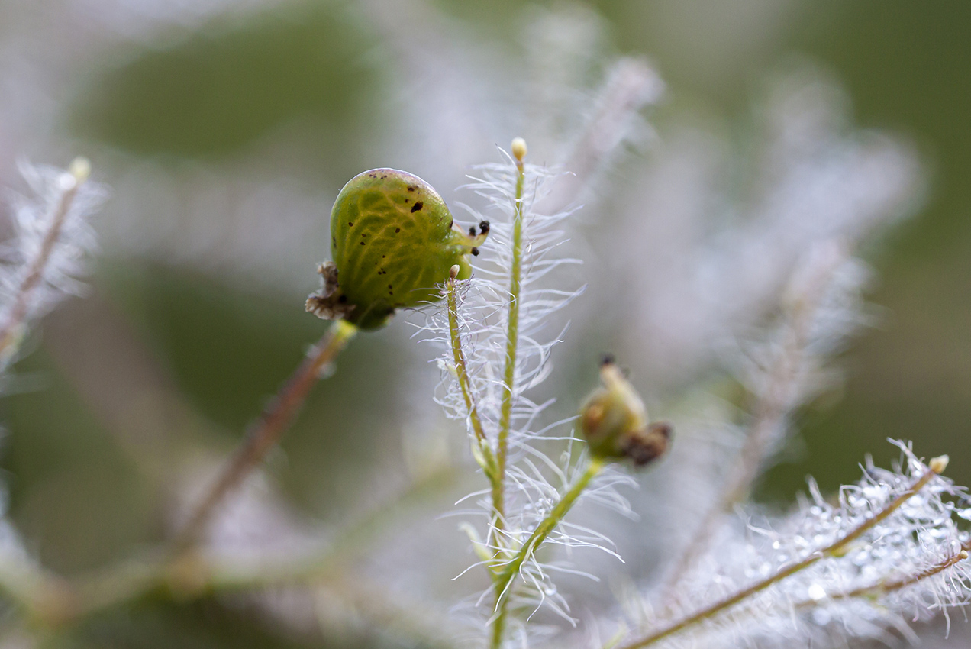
The distance between the lens and the brown twig at pixel [266, 431] is 4 cm.
The range from the camera to the slender twig at pixel [510, 327] is 3 cm.
The camera depth at the shriveled brown bud at pixel [620, 421] is 3 cm.
A straight line from the brown twig at pixel [266, 431] to the slender twig at pixel [510, 327] would be 1 cm long.
The distance between the lens and the thin branch at pixel [761, 423] is 4 cm.
